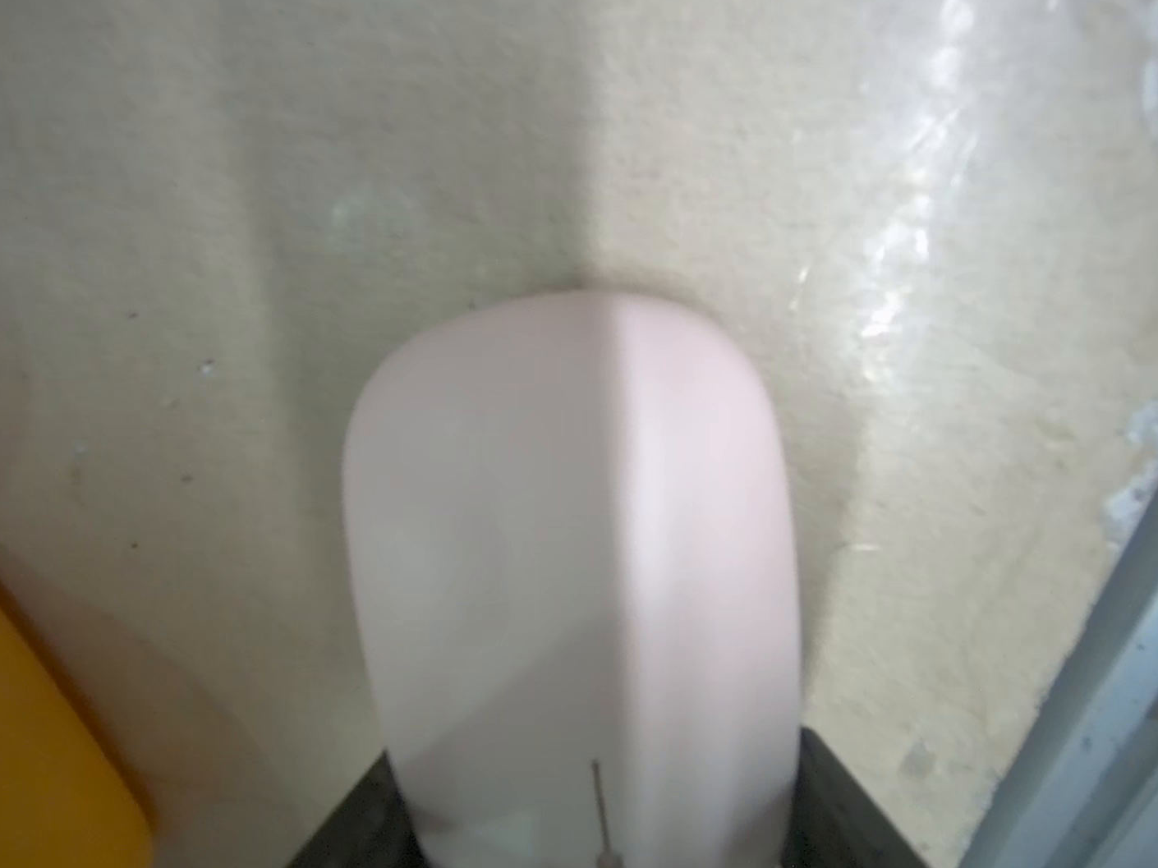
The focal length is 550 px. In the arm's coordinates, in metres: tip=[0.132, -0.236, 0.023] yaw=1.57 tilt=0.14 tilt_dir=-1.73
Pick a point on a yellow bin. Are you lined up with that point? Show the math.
Yellow bin: at (2, 843)
Going straight down, the gripper lands at: (617, 753)
Gap right in the picture ≈ -0.121 m
Gap up in the picture ≈ -0.027 m
Picture right, in the arm's axes = (cos(yaw), sin(yaw)) = (cos(1.57), sin(1.57)) = (0.001, 1.000)
Picture up, in the arm's axes = (-sin(yaw), cos(yaw)) = (-1.000, 0.001)
Move = gap right · picture right + gap up · picture up = -0.121 · (0.001, 1.000) + (-0.027) · (-1.000, 0.001) = (0.027, -0.121) m
Goal = tip + move = (0.132, -0.236) + (0.027, -0.121) = (0.159, -0.357) m
Distance to move = √(0.027² + (-0.121)²) = 0.124 m
Lined up (within 0.02 m)? 0.124 ≥ 0.02, so no
